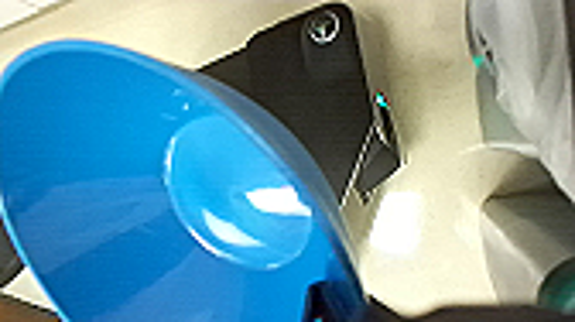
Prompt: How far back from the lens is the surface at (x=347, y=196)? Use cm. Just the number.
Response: 51.9

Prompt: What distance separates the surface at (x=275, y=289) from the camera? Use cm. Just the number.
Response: 17.7

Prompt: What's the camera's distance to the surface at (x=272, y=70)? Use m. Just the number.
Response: 0.601

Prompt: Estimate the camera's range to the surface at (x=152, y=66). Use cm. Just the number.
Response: 11.1

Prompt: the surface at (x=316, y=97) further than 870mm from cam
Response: Nope.

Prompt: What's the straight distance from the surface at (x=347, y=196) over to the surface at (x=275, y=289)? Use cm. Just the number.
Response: 35.8

